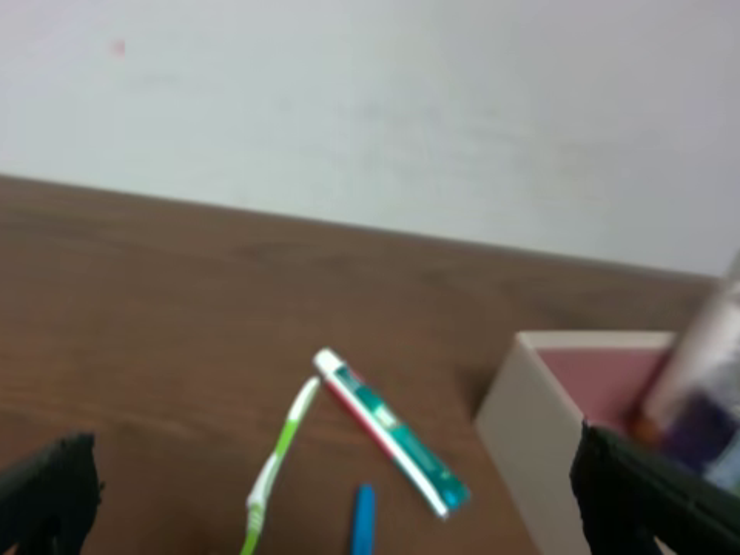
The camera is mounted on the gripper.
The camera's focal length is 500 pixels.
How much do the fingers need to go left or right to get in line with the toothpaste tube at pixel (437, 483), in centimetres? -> 7.2 to the right
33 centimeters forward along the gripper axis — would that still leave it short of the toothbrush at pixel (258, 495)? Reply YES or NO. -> NO
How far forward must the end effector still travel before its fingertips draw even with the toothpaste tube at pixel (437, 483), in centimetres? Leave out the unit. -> 16.1
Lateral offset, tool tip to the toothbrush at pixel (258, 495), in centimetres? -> 4.0 to the left
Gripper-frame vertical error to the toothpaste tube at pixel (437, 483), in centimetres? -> 18.9 down
